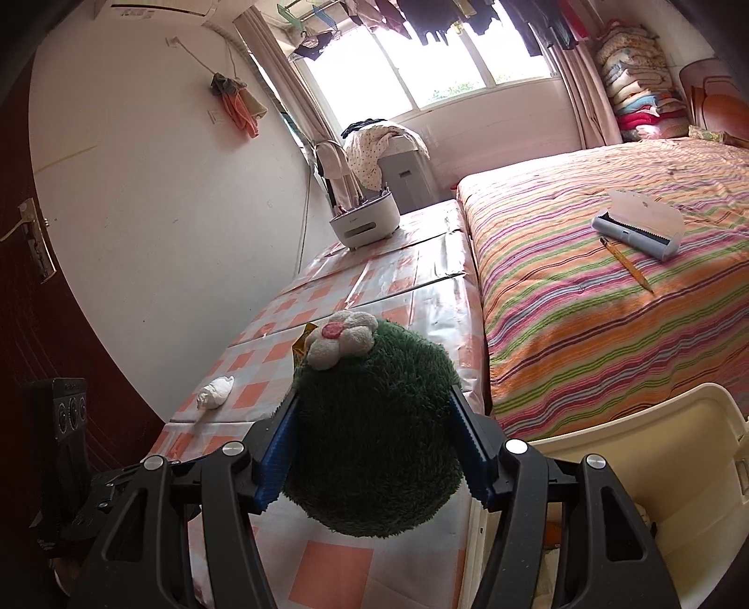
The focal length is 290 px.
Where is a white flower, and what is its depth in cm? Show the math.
Location: (347, 332)
Opposite edges: (306, 351), (378, 323)
Apparent size = √((378 − 306)² + (351 − 323)²) = 77 px
Actual size ≈ 3.1 cm
Distance = focal length × actual size ÷ apparent size = 290 × 3.1 ÷ 77 = 11.7 cm
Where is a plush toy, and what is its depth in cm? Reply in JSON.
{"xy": [375, 466], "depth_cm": 9.6}
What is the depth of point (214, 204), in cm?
88.8
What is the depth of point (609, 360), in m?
0.213
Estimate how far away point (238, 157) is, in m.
1.030
